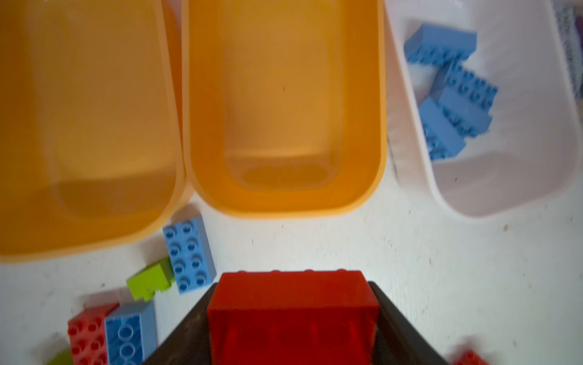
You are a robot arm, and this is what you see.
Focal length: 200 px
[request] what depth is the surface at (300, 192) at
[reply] About 0.223m from the camera.
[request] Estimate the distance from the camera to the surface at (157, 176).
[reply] Roughly 0.211m.
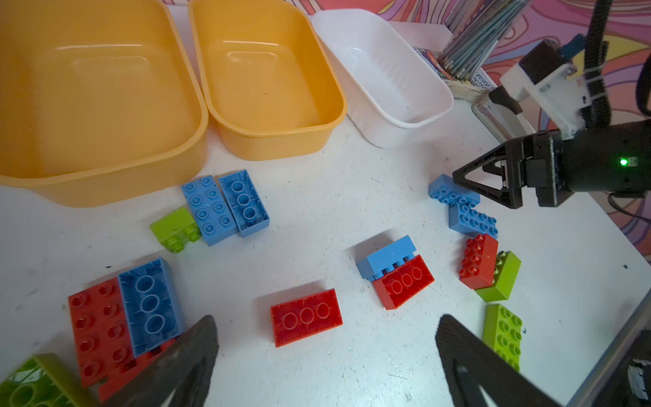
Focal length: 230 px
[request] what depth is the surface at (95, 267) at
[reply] About 0.204m from the camera.
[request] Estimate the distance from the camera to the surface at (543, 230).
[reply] Roughly 0.386m.
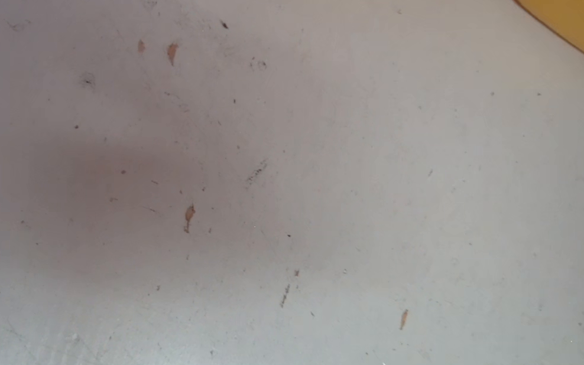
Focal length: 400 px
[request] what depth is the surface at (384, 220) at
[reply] About 0.207m from the camera.
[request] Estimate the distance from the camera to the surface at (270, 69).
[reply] Roughly 0.181m.
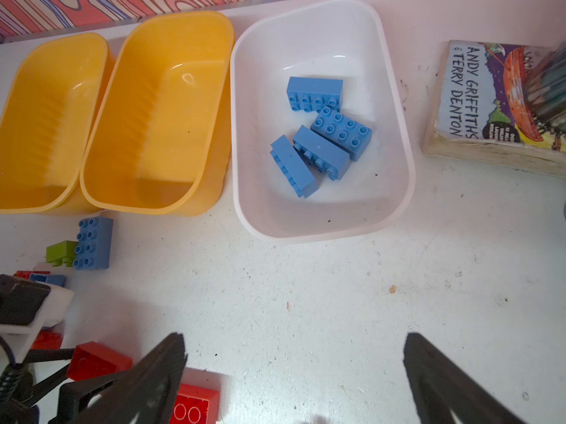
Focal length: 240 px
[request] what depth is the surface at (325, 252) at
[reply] About 0.261m from the camera.
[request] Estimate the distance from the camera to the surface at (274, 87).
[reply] Roughly 0.319m.
